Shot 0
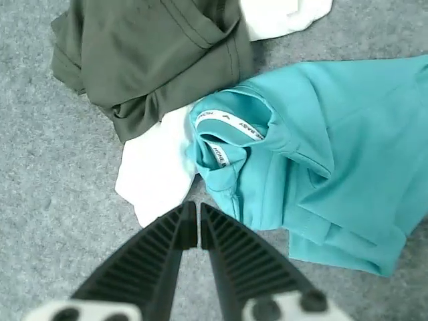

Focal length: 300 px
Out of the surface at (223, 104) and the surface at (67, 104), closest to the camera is the surface at (223, 104).
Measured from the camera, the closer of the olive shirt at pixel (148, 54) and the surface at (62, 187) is the olive shirt at pixel (148, 54).
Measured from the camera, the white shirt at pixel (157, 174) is 24.7 cm away.
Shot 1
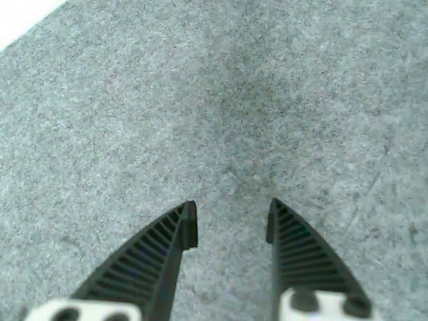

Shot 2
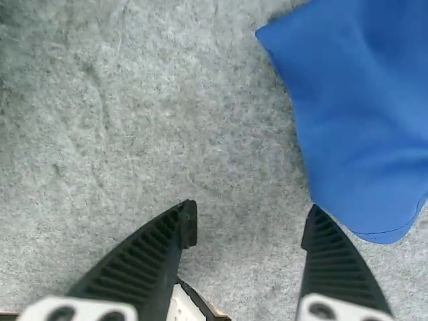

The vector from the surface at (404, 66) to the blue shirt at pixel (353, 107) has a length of 3.8 cm.
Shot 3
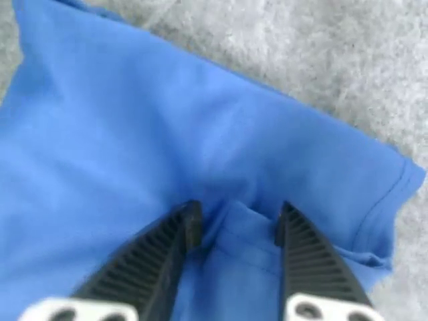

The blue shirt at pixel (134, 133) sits 12.1 cm from the camera.
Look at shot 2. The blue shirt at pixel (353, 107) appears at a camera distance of 17.6 cm.
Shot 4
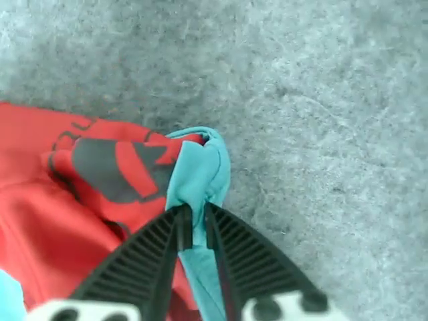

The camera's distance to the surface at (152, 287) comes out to 8.6 cm.
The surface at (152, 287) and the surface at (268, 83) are 14.9 cm apart.
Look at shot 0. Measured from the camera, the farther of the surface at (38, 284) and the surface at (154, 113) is the surface at (38, 284).
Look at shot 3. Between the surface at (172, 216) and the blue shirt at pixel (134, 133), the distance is 3.7 cm.
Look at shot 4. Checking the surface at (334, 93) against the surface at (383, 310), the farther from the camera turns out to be the surface at (383, 310).
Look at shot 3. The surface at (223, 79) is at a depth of 12.1 cm.
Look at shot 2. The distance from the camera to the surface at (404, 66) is 17.5 cm.
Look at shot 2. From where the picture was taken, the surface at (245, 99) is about 20.2 cm away.
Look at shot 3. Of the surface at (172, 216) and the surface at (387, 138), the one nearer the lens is the surface at (172, 216).
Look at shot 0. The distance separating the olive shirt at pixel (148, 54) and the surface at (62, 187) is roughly 15.5 cm.
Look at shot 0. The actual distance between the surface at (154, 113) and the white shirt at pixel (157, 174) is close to 4.9 cm.
